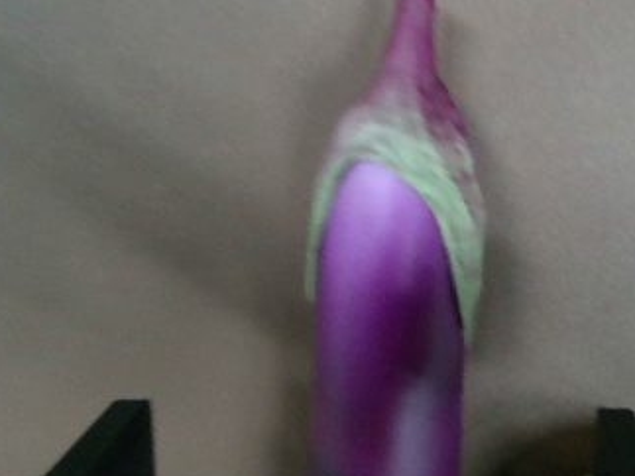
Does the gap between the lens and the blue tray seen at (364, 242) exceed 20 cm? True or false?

No blue tray in view.

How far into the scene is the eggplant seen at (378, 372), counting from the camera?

16.0 cm.

